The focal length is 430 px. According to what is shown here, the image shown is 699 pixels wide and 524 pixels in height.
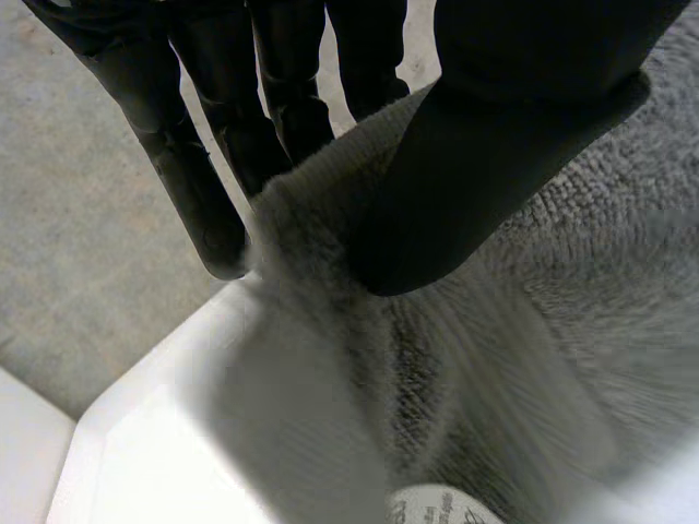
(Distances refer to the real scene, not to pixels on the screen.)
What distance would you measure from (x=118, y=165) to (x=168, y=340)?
0.843ft

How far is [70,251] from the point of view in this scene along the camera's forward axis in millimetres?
578

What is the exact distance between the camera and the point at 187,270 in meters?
0.646

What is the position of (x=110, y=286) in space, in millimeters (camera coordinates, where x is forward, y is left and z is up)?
(605, 340, -30)

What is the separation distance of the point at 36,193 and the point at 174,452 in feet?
1.299

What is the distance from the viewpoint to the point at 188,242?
640 millimetres

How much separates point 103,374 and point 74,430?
8.2 cm

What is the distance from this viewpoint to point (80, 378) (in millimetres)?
608

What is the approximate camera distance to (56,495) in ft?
1.460

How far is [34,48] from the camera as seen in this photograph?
526 mm

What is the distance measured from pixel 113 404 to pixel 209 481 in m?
0.305

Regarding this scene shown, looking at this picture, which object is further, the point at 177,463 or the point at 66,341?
the point at 66,341

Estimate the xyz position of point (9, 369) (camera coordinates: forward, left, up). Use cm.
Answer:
(57.1, 45.8, -14.0)

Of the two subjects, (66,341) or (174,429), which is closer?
(174,429)

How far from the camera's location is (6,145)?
1.738 feet

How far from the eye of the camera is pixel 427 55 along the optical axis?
2.482 ft

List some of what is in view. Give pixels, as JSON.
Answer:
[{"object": "white label", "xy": [442, 509]}]
